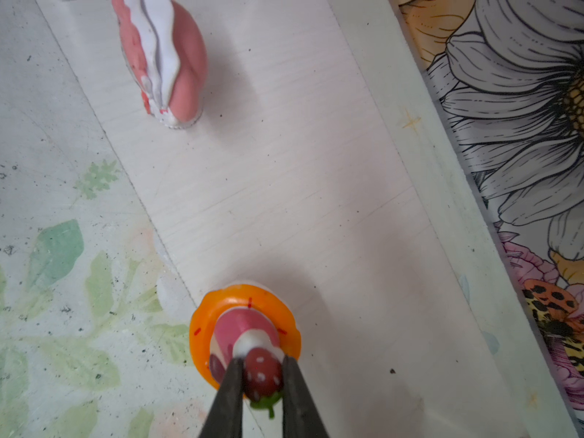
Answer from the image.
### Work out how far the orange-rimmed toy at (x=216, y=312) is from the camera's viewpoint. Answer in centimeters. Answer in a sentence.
Measured from the camera, the orange-rimmed toy at (x=216, y=312) is 11.0 centimetres away.

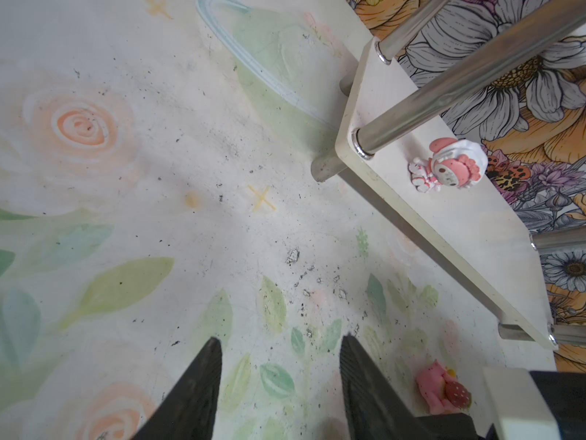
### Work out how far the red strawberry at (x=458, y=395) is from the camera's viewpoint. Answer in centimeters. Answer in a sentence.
Measured from the camera, the red strawberry at (x=458, y=395) is 27.5 centimetres away.

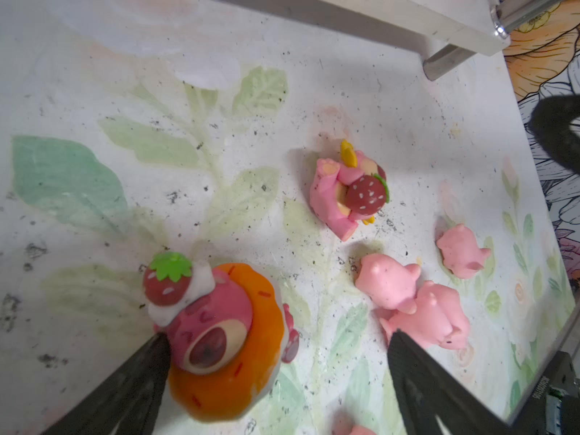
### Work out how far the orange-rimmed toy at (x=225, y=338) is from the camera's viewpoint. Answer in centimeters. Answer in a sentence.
Measured from the camera, the orange-rimmed toy at (x=225, y=338) is 8.7 centimetres away.

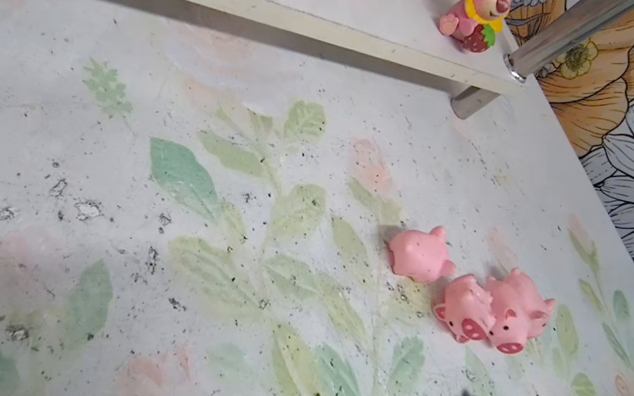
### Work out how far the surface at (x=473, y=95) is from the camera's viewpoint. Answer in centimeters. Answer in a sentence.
Measured from the camera, the surface at (x=473, y=95) is 48.2 centimetres away.

